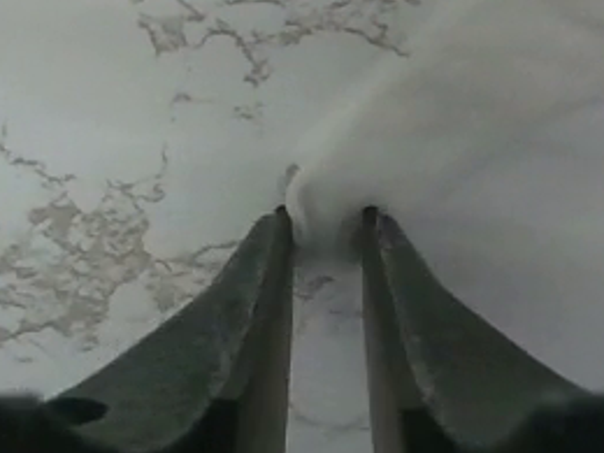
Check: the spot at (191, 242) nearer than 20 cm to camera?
Yes
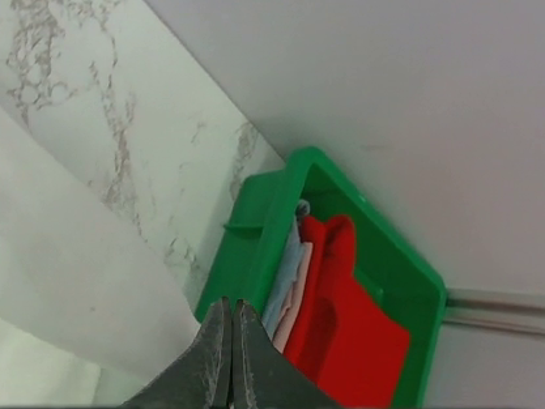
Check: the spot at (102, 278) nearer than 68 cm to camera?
Yes
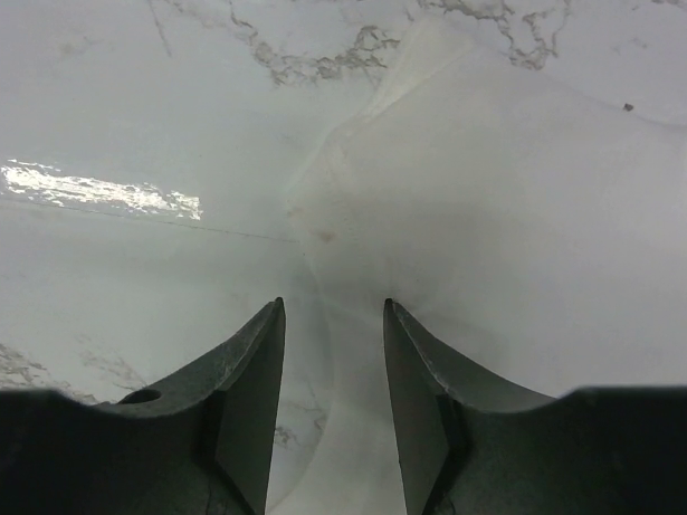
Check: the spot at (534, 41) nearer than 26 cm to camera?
Yes
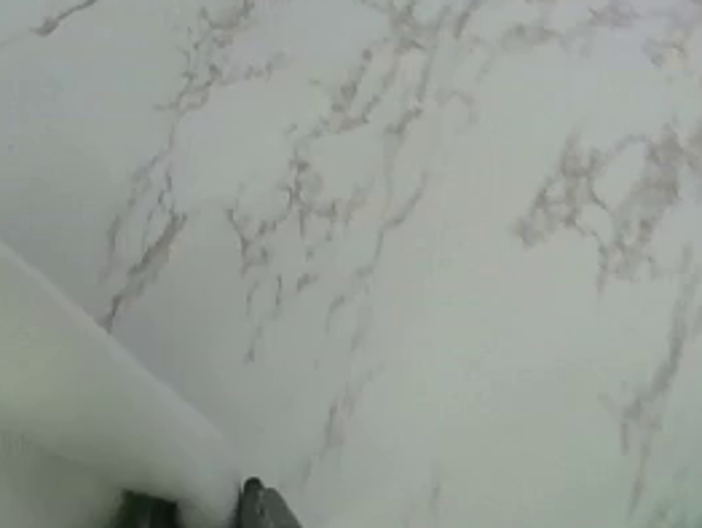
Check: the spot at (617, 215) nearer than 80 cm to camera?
Yes
